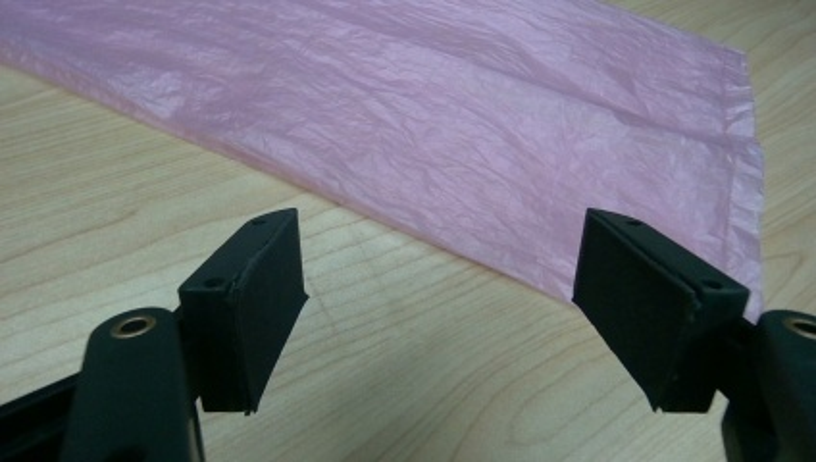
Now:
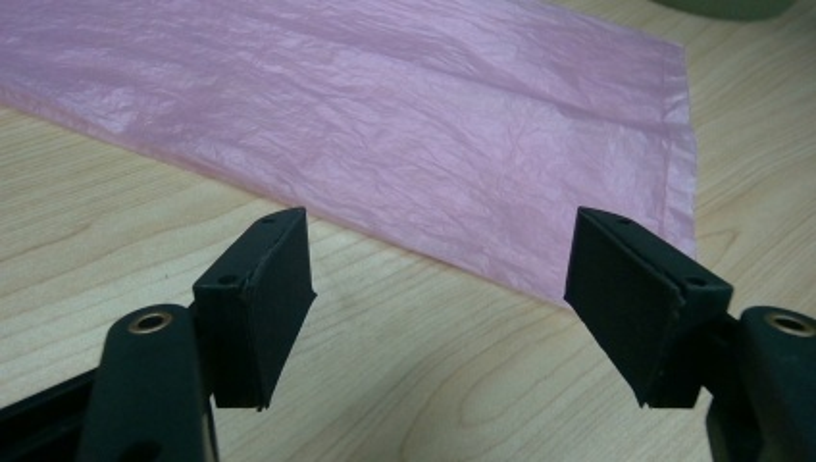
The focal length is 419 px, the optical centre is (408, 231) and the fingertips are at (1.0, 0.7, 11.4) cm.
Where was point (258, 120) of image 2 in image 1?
[306, 111]
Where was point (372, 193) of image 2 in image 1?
[422, 193]
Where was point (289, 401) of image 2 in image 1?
[335, 407]
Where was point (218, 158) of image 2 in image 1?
[265, 149]
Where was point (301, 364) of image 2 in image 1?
[347, 370]
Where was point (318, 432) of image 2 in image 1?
[364, 441]
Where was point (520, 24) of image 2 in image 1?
[574, 23]
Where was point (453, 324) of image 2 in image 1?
[504, 336]
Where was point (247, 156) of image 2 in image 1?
[295, 149]
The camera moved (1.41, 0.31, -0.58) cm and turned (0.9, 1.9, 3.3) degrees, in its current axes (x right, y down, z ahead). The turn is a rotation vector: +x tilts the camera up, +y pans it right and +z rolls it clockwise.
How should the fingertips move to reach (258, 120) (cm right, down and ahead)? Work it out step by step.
In image 1: (306, 111)
Lens distortion: small
With the camera's turn undone = (306, 111) rotated by (-0.9, -1.9, -3.3) degrees = (285, 124)
Disparity in x = 285 - 258 = 27 px
Pixels from centre = 285 - 408 = -123 px
Depth = (focal length * move right - pixels from centre * move ahead) / disparity = (419 * 1.41 - (-123) * (-0.58)) / 27 = (590.79 - 71.34) / 27 = 519.45 / 27 = 19.2 cm
Right of the camera = (x - centre x) * depth / focal length = (258 - 408) * 19.2 / 419 = -6.9 cm
Down from the camera = (y - centre y) * depth / focal length = (120 - 231) * 19.2 / 419 = -5.1 cm
Offset = (right, down, depth) - fingertips = (-6.9, -5.1, 19.2) - (1.0, 0.7, 11.4) = (-7.9, -5.8, 7.8) cm
Between the fingers? no
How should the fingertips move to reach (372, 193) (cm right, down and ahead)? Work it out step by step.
In image 1: (422, 193)
Lens distortion: small
With the camera's turn undone = (422, 193) rotated by (-0.9, -1.9, -3.3) degrees = (406, 199)
Disparity in x = 406 - 372 = 34 px
Pixels from centre = 406 - 408 = -2 px
Depth = (focal length * move right - pixels from centre * move ahead) / disparity = (419 * 1.41 - (-2) * (-0.58)) / 34 = (590.79 - 1.16) / 34 = 589.63 / 34 = 17.3 cm
Right of the camera = (x - centre x) * depth / focal length = (372 - 408) * 17.3 / 419 = -1.5 cm
Down from the camera = (y - centre y) * depth / focal length = (193 - 231) * 17.3 / 419 = -1.6 cm
Offset = (right, down, depth) - fingertips = (-1.5, -1.6, 17.3) - (1.0, 0.7, 11.4) = (-2.5, -2.3, 5.9) cm
Between the fingers? no
